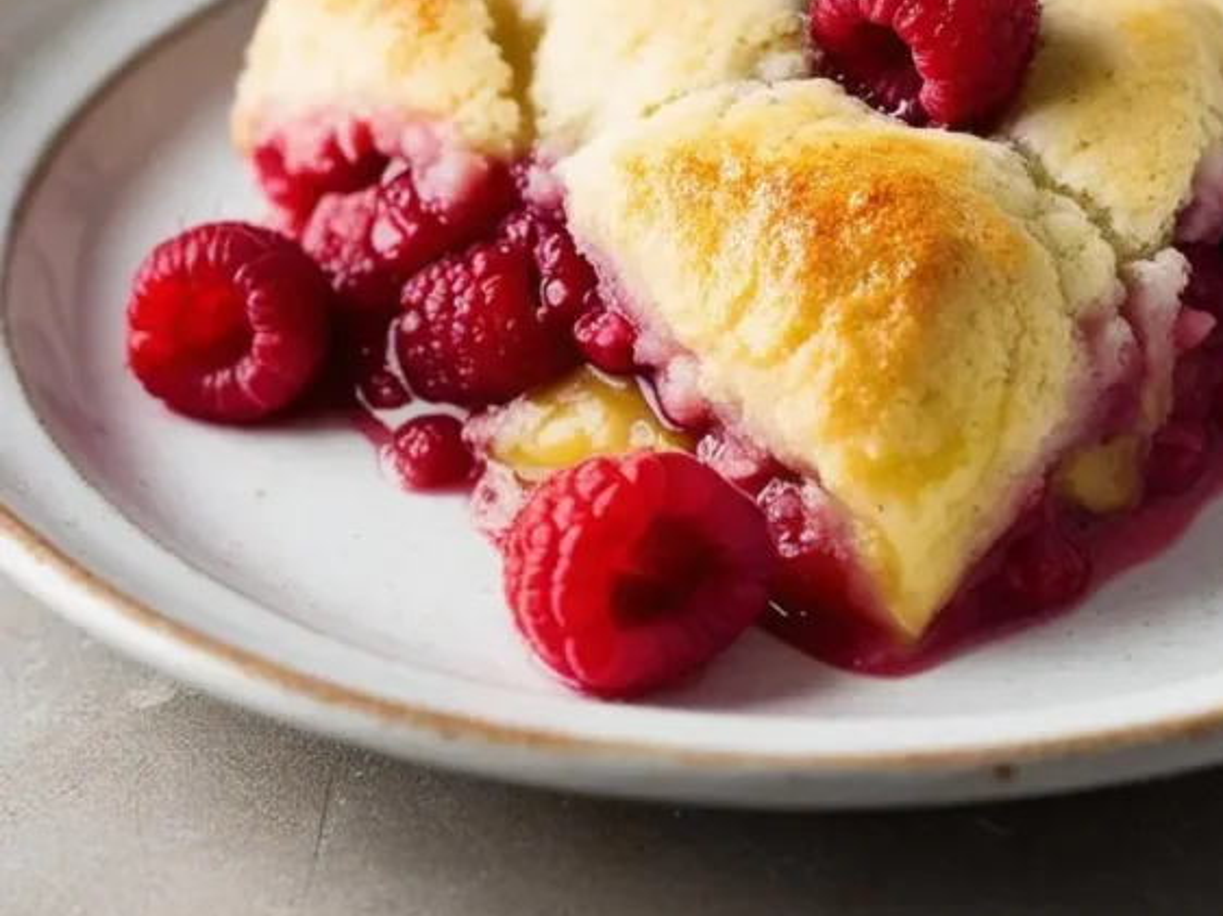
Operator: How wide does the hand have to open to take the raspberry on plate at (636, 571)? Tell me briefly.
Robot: About 0.021 m across.
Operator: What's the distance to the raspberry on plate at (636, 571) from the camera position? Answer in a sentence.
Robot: I'd say 0.403 m.
